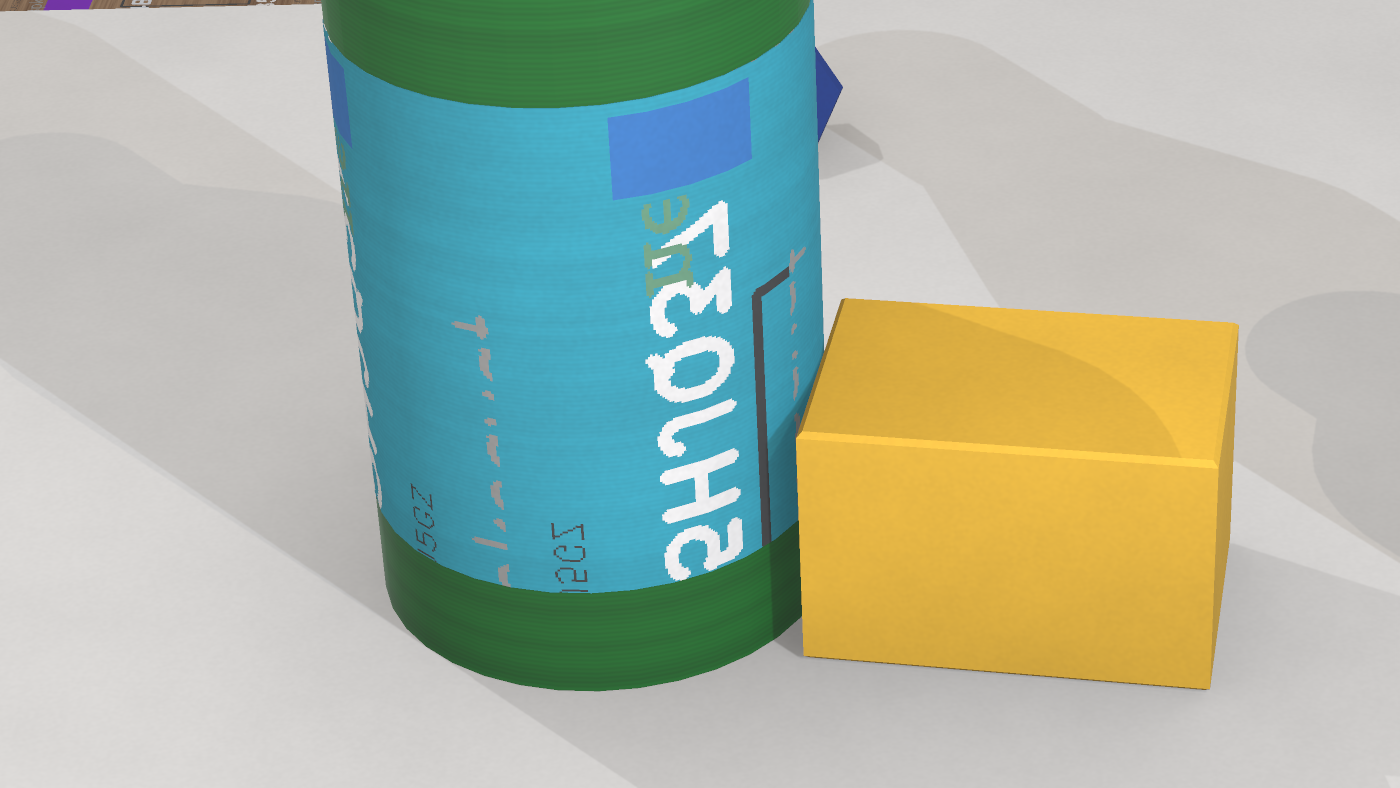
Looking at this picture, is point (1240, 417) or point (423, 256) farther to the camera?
point (1240, 417)

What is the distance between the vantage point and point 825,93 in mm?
558

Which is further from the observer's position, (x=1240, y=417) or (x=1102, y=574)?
(x=1240, y=417)

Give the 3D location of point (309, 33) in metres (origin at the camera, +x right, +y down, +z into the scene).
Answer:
(-0.066, -0.061, 0.607)

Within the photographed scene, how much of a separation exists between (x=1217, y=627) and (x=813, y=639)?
0.051m

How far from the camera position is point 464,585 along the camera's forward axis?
0.443 metres

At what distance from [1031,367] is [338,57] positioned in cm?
9.4

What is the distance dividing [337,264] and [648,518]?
123 millimetres

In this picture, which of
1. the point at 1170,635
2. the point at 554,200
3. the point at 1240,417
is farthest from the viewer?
the point at 1240,417

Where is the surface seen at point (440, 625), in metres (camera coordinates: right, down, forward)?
(-0.033, 0.029, 0.450)

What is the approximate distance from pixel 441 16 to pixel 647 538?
0.238ft

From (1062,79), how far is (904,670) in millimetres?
163

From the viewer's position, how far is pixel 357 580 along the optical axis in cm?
46.8

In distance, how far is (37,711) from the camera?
44.6 centimetres

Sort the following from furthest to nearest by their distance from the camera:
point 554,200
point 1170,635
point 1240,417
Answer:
1. point 1240,417
2. point 1170,635
3. point 554,200

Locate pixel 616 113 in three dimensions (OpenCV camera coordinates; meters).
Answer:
(-0.009, -0.032, 0.403)

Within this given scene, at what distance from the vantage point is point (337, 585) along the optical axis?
467mm

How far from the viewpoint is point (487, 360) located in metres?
0.422

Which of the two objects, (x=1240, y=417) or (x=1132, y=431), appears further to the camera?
(x=1240, y=417)

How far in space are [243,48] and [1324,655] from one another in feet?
0.787

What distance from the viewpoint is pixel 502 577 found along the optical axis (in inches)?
17.26

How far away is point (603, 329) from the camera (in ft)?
1.369

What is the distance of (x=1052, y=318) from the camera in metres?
0.451
